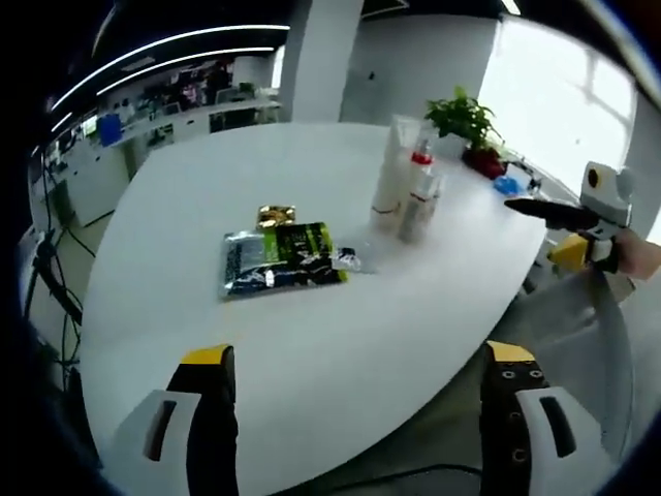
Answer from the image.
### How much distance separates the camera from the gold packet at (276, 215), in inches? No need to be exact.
Roughly 14 in

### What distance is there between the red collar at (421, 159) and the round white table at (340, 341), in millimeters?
Roughly 277 mm

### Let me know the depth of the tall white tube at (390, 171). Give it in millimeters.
Roughly 290 mm

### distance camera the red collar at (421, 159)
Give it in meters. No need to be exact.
Roughly 0.30 m

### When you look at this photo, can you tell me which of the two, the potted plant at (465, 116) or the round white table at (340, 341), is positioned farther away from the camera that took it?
The potted plant

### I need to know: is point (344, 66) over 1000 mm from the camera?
Yep

